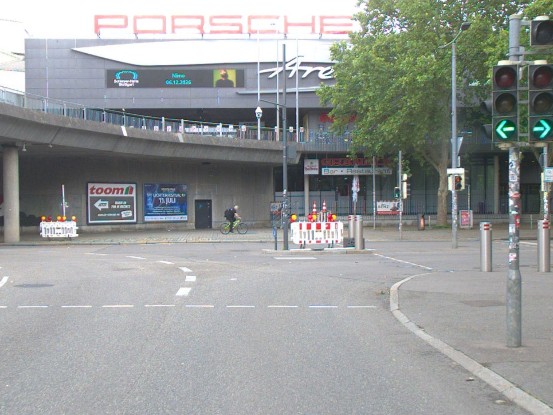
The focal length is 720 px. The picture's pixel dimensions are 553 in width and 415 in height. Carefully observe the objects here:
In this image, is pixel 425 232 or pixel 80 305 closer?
pixel 80 305

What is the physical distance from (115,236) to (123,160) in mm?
7417

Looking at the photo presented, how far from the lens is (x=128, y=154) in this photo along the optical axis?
150 ft

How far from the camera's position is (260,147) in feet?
169

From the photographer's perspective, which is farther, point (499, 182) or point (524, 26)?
point (499, 182)

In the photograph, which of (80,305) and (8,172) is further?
(8,172)

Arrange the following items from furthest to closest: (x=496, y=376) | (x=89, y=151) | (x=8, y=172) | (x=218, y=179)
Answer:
1. (x=218, y=179)
2. (x=89, y=151)
3. (x=8, y=172)
4. (x=496, y=376)

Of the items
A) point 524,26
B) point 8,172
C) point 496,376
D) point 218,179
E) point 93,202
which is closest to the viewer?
point 496,376

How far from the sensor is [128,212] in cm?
5006

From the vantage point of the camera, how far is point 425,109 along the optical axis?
45.6 metres

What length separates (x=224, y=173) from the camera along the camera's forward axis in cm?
5548

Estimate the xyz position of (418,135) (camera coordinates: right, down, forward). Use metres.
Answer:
(8.88, -4.28, 45.12)

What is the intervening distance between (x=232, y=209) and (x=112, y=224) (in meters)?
9.47

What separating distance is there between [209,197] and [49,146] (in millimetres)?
16471

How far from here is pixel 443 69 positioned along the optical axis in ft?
142

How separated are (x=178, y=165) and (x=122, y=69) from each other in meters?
14.9

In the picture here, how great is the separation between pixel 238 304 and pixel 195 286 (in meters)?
3.42

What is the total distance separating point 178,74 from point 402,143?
23.8m

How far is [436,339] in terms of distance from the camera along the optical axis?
8978 millimetres

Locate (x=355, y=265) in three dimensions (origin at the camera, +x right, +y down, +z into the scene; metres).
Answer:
(2.51, 1.76, 22.85)

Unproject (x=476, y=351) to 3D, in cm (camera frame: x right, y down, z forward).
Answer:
(222, 152, 801)

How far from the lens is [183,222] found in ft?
174

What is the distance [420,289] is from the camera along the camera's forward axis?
45.5ft
